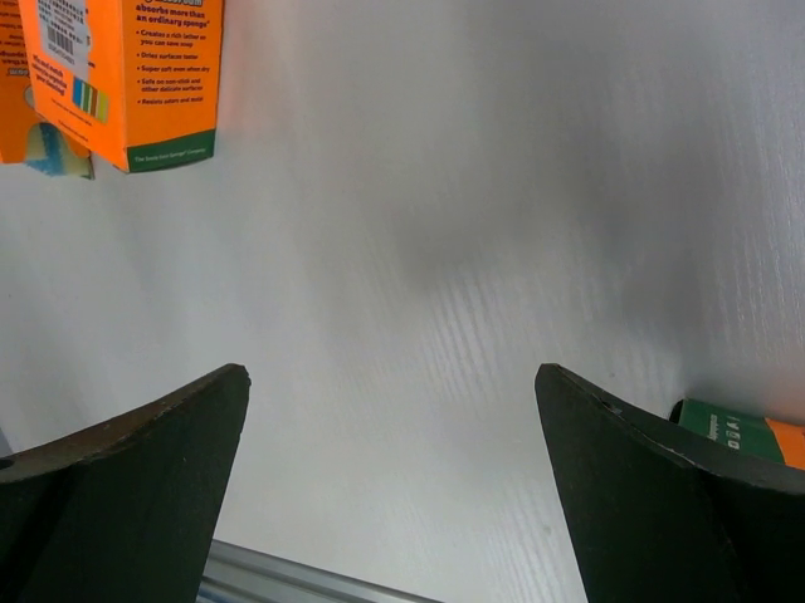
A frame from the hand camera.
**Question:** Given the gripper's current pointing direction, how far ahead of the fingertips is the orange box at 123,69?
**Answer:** approx. 108mm

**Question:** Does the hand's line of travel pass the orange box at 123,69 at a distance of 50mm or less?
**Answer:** no

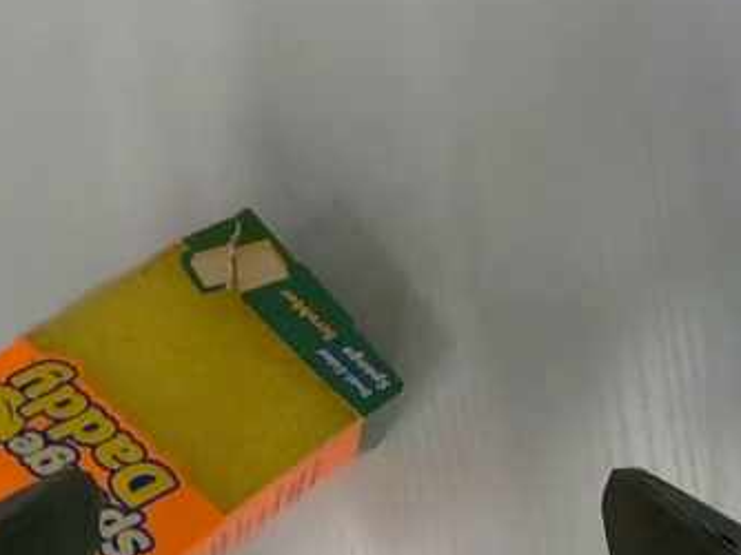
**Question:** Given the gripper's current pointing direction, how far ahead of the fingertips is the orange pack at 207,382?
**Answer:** approx. 60mm

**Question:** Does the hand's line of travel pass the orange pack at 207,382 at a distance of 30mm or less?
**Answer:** no

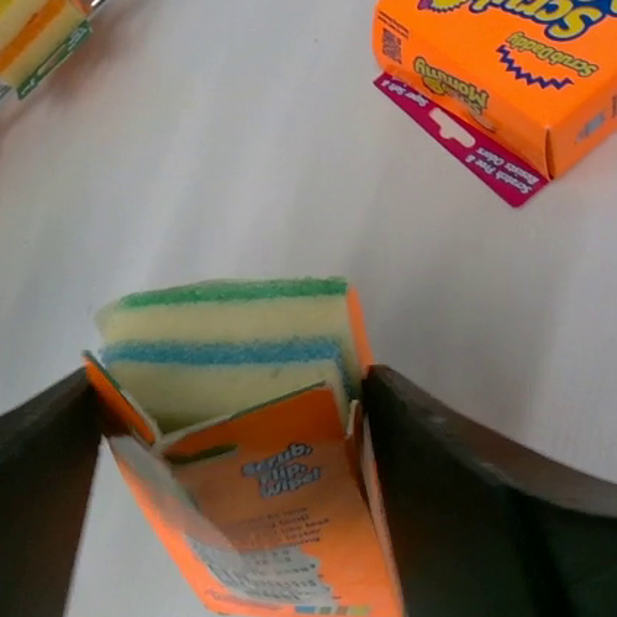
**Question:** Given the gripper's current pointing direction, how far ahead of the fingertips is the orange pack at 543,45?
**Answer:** approx. 120mm

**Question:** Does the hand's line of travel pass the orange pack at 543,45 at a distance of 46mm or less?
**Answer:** no

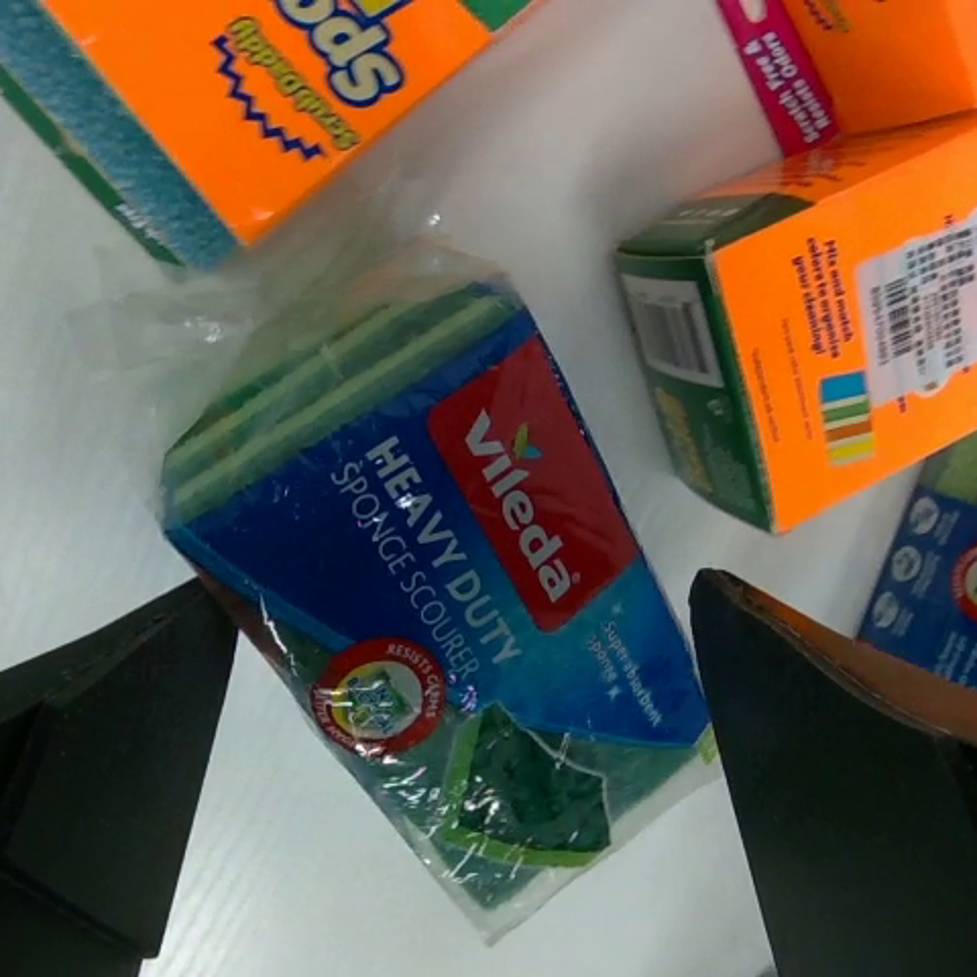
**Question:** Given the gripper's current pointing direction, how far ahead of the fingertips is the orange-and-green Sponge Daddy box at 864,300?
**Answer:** approx. 62mm

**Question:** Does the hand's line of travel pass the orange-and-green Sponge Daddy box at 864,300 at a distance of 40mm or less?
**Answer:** no

